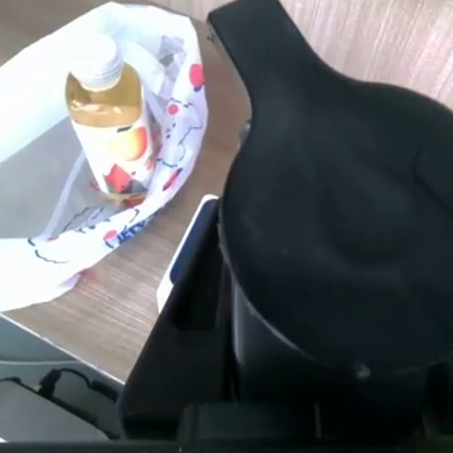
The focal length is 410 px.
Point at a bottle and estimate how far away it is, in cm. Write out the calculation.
Position in the image: (108, 112)
Edges: (75, 131), (147, 110)
Size in pixels = sqrt((147 - 75)**2 + (131 - 110)**2) = 75 px
True size ~ 6.3 cm
Depth = focal length * true size / size in pixels = 410 * 6.3 / 75 = 34.4 cm
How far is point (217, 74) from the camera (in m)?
0.571
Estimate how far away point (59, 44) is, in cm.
40.3
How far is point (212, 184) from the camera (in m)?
0.479
